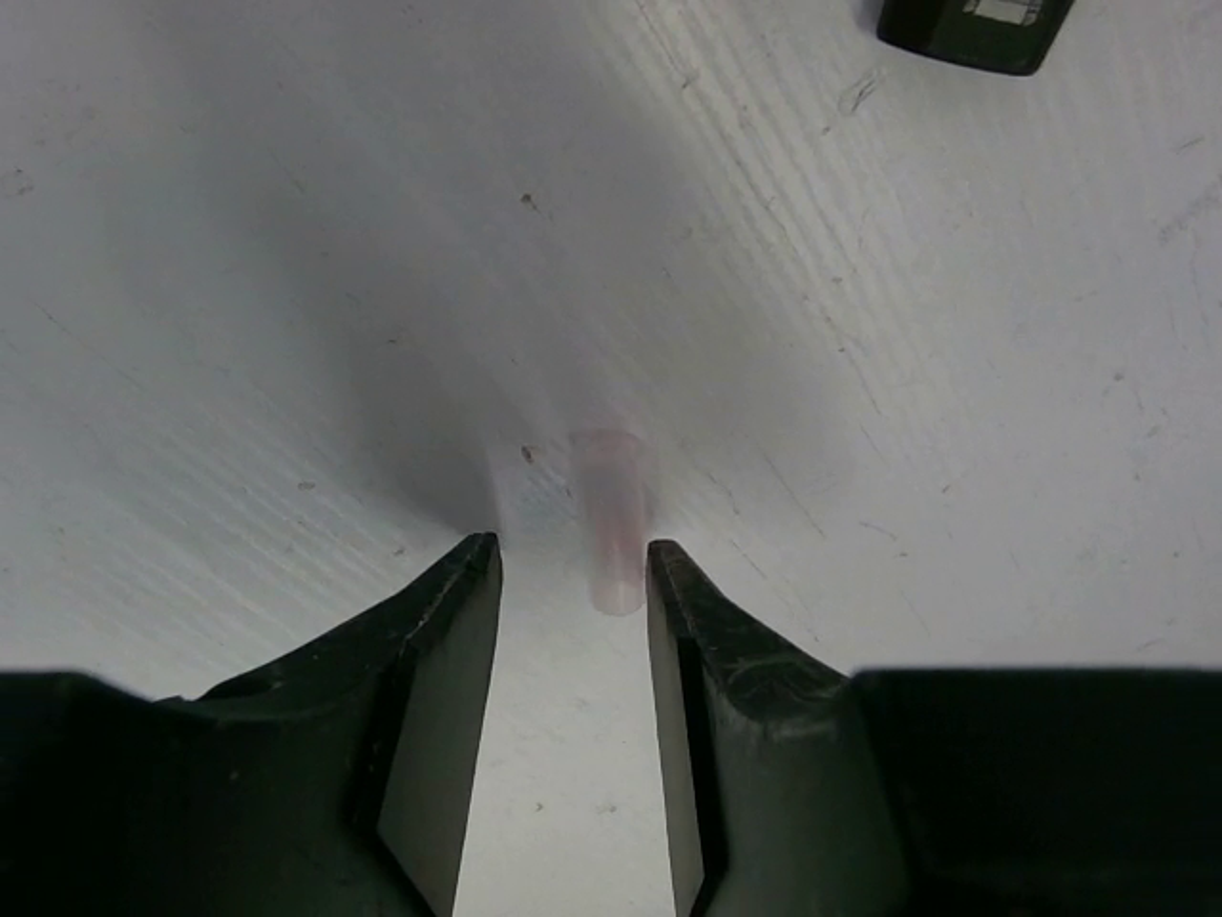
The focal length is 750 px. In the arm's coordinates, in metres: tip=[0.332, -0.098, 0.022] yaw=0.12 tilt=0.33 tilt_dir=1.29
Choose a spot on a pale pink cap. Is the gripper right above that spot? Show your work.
Pale pink cap: at (611, 514)
Where the gripper would land: (566, 529)
Offset right in the image ≈ 0.009 m
Offset up in the image ≈ 0.003 m
Image right, in the arm's axes = (cos(yaw), sin(yaw)) = (cos(0.12), sin(0.12)) = (0.993, 0.120)
Image up, in the arm's axes = (-sin(yaw), cos(yaw)) = (-0.120, 0.993)
Move = offset right × image right + offset up × image up = 0.009 × (0.993, 0.120) + 0.003 × (-0.120, 0.993) = (0.009, 0.004) m
Target = tip + move = (0.332, -0.098) + (0.009, 0.004) = (0.341, -0.094) m
Length of the move = √(0.009² + 0.004²) = 0.010 m
Lined up (within 0.02 m)? 0.010 < 0.02, so yes
